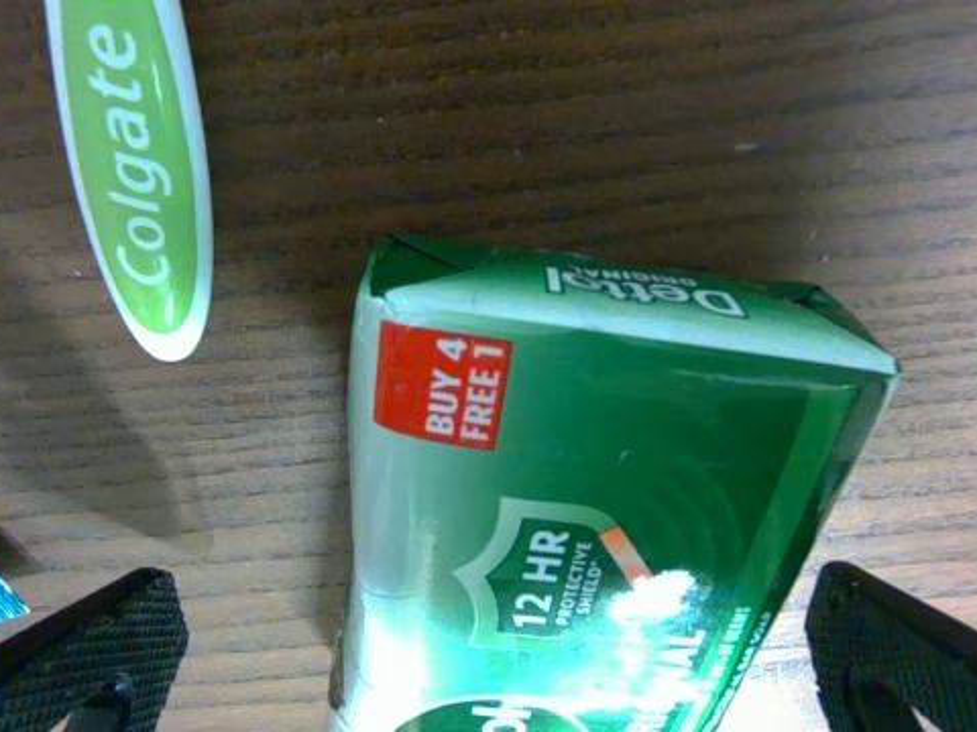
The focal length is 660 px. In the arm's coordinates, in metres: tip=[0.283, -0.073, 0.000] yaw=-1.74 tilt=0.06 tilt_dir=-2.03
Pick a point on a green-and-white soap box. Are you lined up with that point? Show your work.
Green-and-white soap box: at (607, 531)
Spot straight below the gripper: (472, 601)
Error right in the image: about 0.013 m
Error up in the image: about 0.027 m
Image right, in the arm's axes = (cos(yaw), sin(yaw)) = (cos(-1.74), sin(-1.74)) = (-0.168, -0.986)
Image up, in the arm's axes = (-sin(yaw), cos(yaw)) = (0.986, -0.168)
Move = error right * image right + error up * image up = 0.013 * (-0.168, -0.986) + 0.027 * (0.986, -0.168) = (0.024, -0.017) m
Target = tip + move = (0.283, -0.073) + (0.024, -0.017) = (0.307, -0.090) m
Distance to move = sqrt(0.024^2 + (-0.017)^2) = 0.029 m
Lined up (within 0.02 m)? 0.029 >= 0.02, so no
